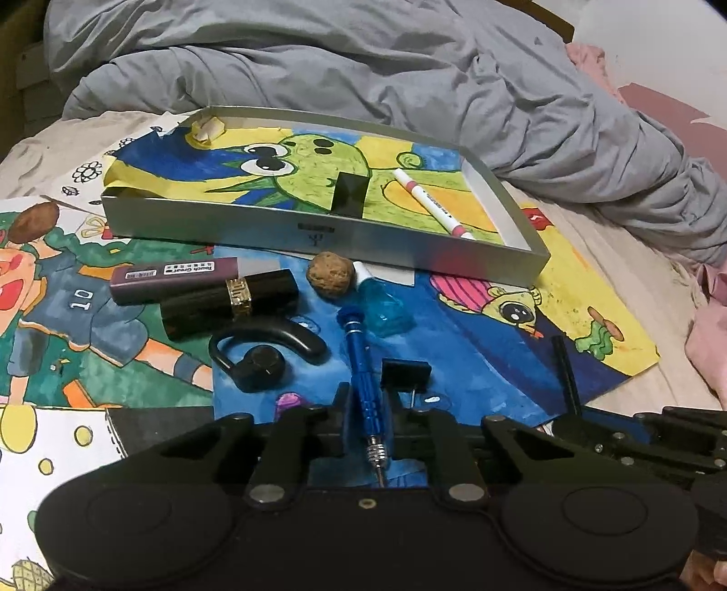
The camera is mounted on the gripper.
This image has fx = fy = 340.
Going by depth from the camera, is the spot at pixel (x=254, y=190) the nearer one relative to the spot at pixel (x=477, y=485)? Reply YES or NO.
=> NO
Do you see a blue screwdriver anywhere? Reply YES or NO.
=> YES
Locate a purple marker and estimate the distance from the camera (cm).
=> (x=175, y=275), 17.5 centimetres
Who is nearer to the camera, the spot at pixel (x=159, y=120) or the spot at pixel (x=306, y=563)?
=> the spot at pixel (x=306, y=563)
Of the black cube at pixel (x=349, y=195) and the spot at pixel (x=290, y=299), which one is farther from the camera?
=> the black cube at pixel (x=349, y=195)
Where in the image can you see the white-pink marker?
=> (x=434, y=204)
